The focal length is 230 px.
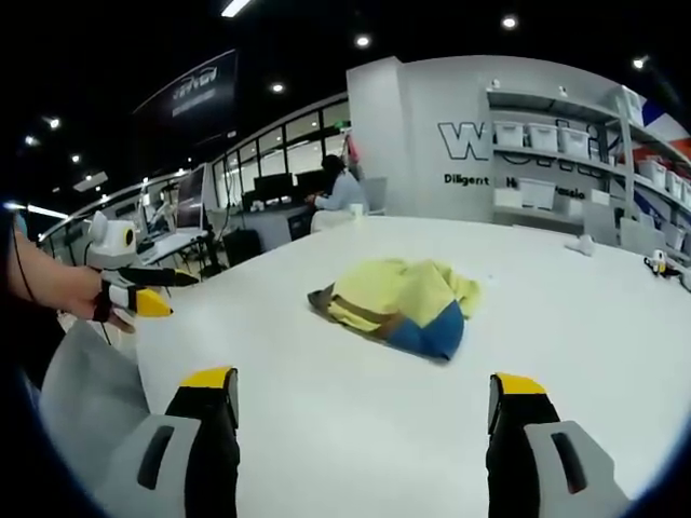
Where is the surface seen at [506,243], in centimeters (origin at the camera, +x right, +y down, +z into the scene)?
(49.4, -9.0, 64.0)

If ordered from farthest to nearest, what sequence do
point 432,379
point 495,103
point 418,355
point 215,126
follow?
1. point 495,103
2. point 215,126
3. point 418,355
4. point 432,379

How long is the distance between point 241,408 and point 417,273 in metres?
0.311

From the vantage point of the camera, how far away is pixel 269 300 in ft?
1.473

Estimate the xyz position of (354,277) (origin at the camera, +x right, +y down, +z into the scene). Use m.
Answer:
(-0.006, 0.015, 0.450)

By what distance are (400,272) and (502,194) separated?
1816mm

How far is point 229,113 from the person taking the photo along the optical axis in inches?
19.85

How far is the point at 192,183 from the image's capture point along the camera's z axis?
638 mm

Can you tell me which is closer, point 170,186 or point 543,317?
point 543,317

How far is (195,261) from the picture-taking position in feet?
11.088

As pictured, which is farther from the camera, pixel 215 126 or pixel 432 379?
pixel 215 126

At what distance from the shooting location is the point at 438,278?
321mm

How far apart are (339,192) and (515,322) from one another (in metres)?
2.018

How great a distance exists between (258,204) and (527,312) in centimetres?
278.2

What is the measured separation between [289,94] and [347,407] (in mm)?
4668

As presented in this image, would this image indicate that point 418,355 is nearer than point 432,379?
No

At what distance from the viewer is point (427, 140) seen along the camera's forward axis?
2284 mm

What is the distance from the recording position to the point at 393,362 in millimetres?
270

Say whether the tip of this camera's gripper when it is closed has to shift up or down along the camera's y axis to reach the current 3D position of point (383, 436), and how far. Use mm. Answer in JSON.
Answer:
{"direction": "down", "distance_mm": 103}

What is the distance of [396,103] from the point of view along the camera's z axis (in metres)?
2.088

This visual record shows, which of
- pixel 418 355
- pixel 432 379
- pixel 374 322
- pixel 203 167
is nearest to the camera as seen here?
pixel 432 379

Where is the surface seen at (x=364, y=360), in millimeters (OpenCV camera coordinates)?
(8, 116, 277)

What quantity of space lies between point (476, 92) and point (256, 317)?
2901 millimetres

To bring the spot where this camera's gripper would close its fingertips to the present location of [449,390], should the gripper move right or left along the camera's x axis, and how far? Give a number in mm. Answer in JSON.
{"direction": "right", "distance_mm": 91}

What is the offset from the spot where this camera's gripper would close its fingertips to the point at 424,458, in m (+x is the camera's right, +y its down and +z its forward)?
(0.048, 0.112, 0.018)

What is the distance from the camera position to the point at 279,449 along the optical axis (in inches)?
6.36

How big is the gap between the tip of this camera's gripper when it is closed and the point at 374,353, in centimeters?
17.1
